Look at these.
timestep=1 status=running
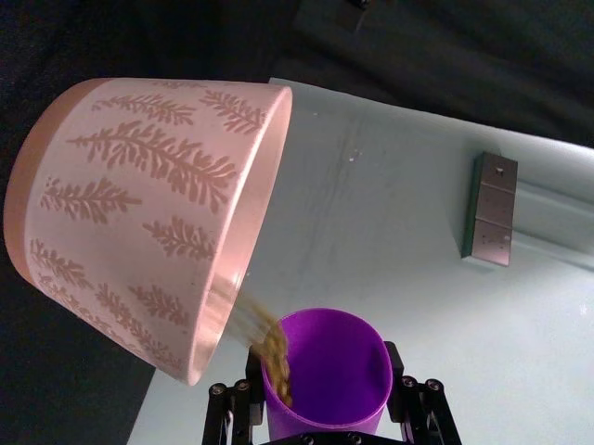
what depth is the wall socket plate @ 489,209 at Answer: 31.5 inches
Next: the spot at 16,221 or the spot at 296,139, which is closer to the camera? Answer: the spot at 16,221
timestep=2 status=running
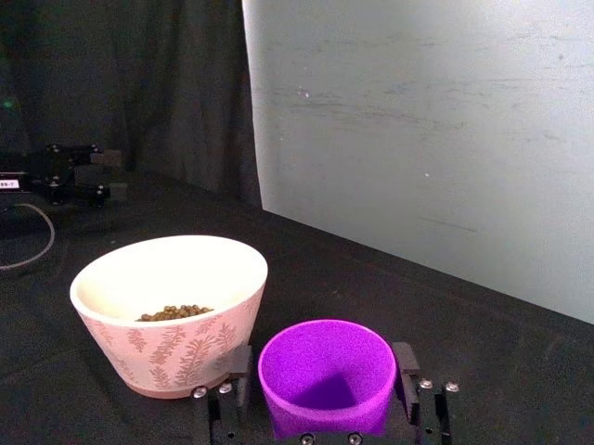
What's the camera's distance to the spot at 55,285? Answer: 15.3 inches
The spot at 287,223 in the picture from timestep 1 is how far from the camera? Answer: 30.4 inches
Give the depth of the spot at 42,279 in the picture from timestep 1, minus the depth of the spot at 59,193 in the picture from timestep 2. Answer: -9.7 inches
